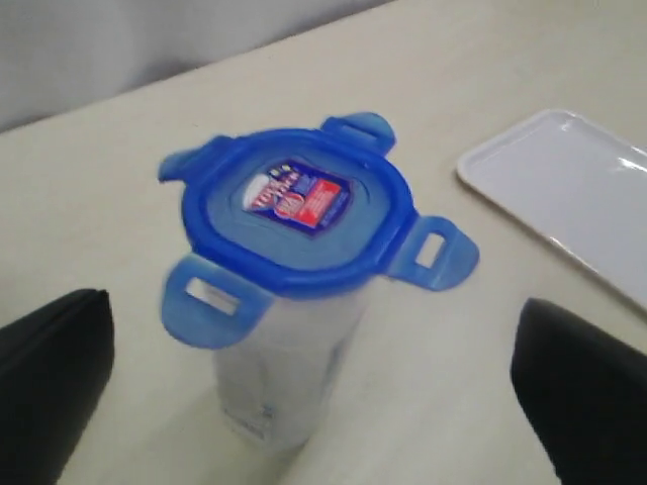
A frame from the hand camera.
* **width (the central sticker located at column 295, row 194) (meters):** 0.037
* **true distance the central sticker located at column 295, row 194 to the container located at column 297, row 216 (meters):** 0.012
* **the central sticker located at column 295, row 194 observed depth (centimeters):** 18.1
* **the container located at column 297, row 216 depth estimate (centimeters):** 17.3
